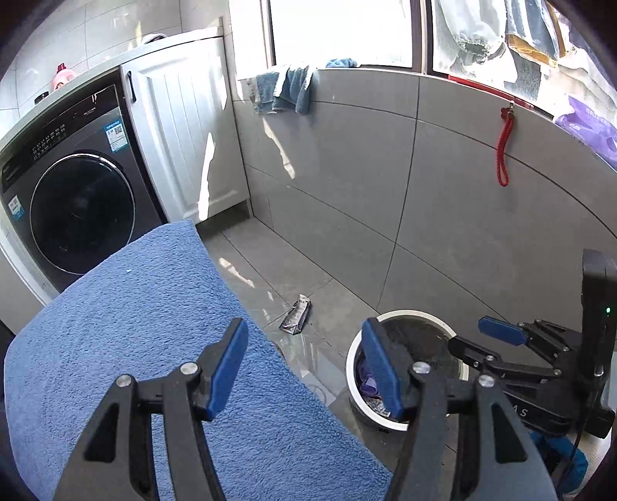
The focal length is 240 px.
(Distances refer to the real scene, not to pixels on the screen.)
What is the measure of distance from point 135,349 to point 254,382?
0.489 ft

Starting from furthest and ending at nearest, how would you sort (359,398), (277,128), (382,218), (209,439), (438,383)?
(277,128) > (382,218) > (359,398) > (209,439) > (438,383)

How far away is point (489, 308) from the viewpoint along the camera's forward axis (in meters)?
0.390

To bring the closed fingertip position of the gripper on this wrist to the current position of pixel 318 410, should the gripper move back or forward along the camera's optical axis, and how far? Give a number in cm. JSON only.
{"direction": "forward", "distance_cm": 4.5}

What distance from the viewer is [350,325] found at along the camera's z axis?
737 mm

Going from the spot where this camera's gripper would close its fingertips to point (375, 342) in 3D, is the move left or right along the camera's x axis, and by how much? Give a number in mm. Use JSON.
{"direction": "right", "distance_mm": 30}

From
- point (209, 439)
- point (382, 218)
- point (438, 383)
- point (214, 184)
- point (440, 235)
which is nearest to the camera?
point (438, 383)

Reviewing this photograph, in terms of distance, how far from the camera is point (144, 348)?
20.7cm

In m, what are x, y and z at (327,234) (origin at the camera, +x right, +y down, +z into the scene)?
(0.073, -0.081, 0.765)

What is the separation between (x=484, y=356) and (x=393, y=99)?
427mm

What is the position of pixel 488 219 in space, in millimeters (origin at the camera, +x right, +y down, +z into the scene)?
(322, -71, 321)

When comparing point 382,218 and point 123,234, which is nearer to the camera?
point 382,218

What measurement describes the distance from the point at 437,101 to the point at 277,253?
82.0cm

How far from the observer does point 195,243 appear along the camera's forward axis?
33.5 cm

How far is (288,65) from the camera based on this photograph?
0.470 meters

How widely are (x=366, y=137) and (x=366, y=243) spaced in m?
0.290

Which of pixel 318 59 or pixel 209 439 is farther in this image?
pixel 318 59

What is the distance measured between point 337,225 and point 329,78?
16.44 inches

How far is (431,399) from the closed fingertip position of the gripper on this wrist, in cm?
8.4

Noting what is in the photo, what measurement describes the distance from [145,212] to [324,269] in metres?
0.741

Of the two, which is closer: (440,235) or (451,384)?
(451,384)

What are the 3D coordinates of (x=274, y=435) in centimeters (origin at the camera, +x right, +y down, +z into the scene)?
(-2.4, 14.2, 15.2)

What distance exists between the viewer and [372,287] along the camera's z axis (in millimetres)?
713

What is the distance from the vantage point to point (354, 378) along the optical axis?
367 millimetres

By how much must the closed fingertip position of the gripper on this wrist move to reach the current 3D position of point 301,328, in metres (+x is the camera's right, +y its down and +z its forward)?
(-0.011, 0.184, 0.608)

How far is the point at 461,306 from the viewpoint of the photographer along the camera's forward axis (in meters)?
0.459

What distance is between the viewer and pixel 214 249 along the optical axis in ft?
3.394
